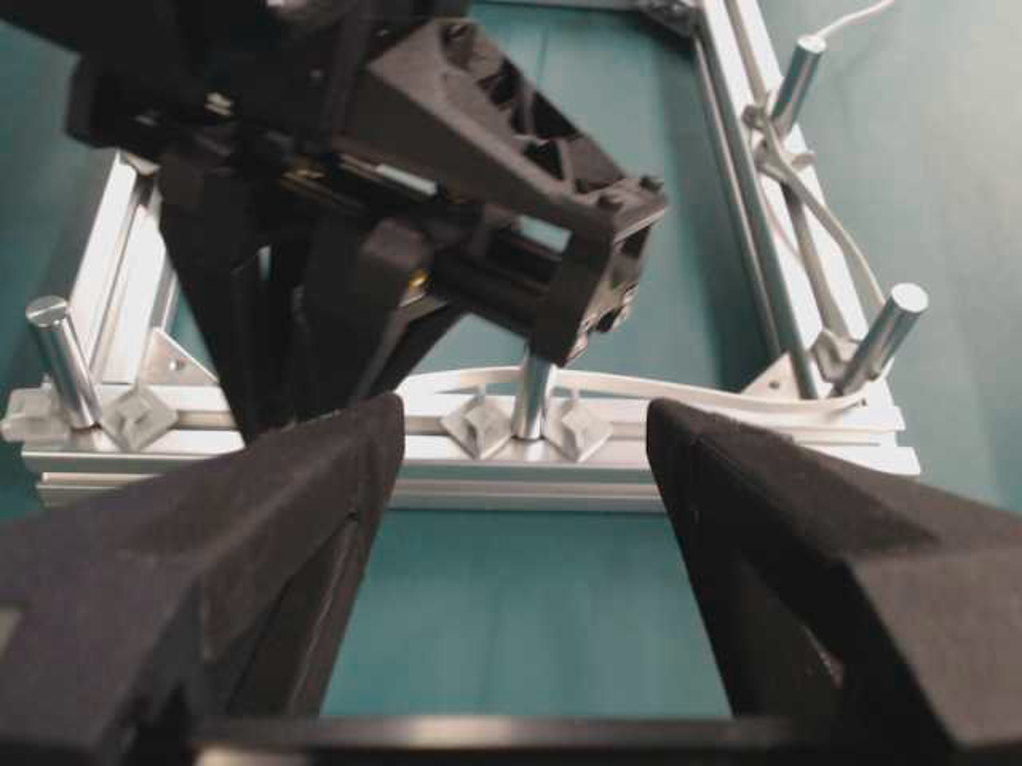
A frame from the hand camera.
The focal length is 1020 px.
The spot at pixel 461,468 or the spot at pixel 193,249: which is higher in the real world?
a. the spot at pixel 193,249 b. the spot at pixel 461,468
a
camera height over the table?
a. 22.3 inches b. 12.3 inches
b
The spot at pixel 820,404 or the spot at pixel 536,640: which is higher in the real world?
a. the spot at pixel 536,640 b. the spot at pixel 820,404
b
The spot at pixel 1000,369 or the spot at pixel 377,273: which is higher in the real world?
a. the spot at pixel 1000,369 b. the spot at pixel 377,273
b
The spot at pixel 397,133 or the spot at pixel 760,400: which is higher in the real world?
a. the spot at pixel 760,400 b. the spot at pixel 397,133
b
